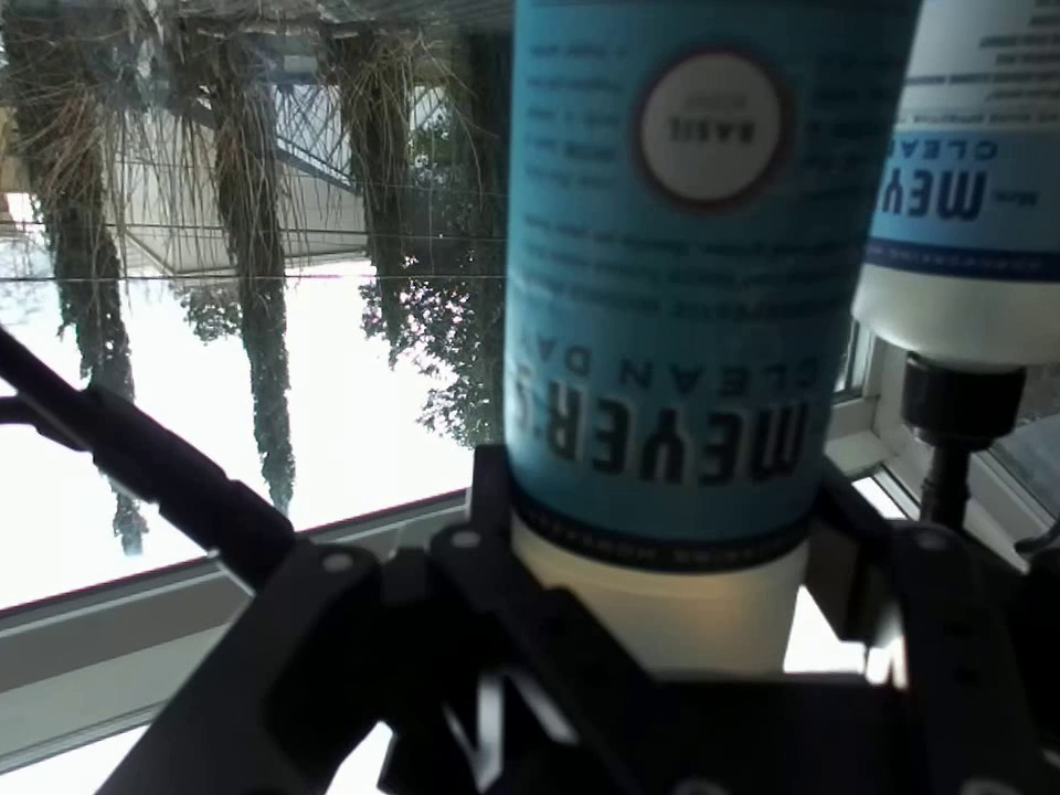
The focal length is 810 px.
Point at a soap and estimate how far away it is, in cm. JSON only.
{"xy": [695, 266], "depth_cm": 10.9}
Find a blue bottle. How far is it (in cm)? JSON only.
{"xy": [1005, 210], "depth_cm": 16.8}
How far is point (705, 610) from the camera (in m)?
0.129
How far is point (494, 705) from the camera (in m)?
0.104
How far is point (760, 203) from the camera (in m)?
0.105
